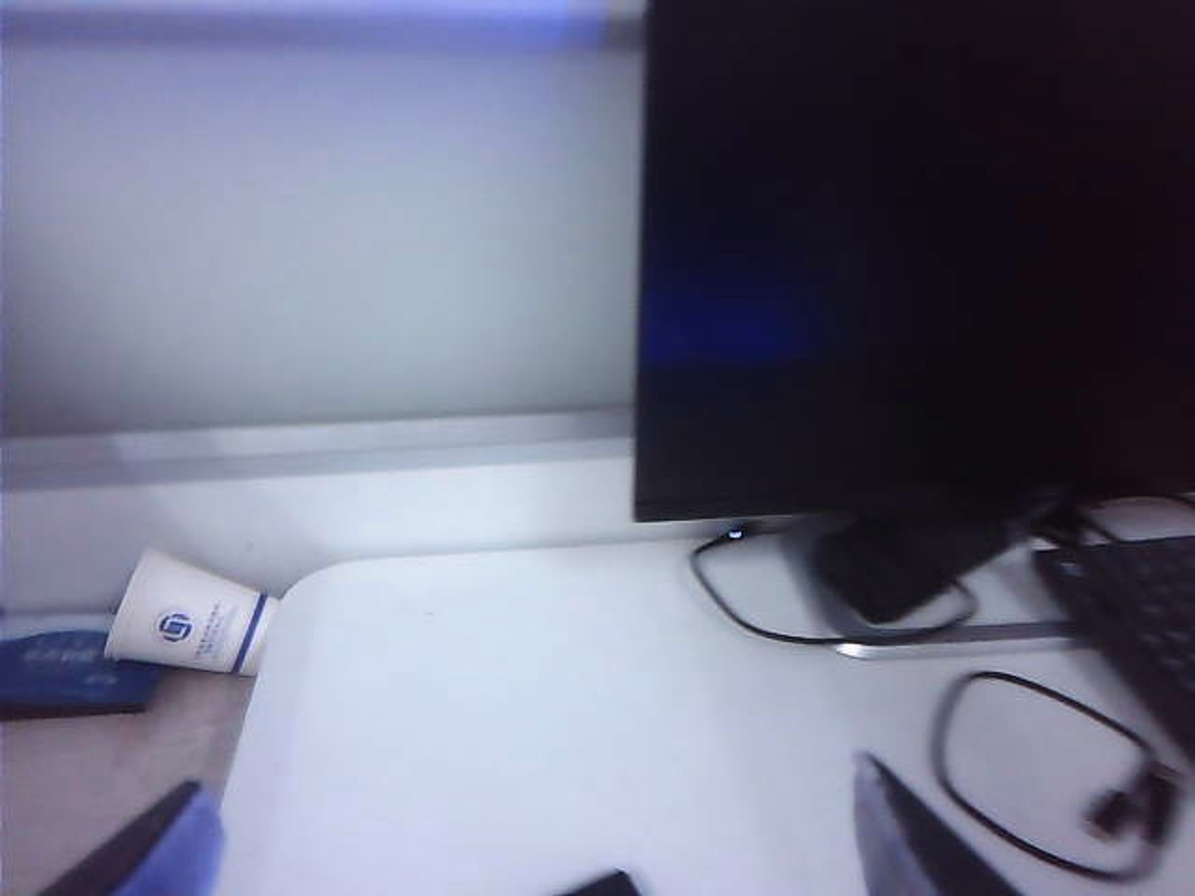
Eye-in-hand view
the paper cup observed depth - 56.3 cm.
the paper cup breadth - 6.1 cm.
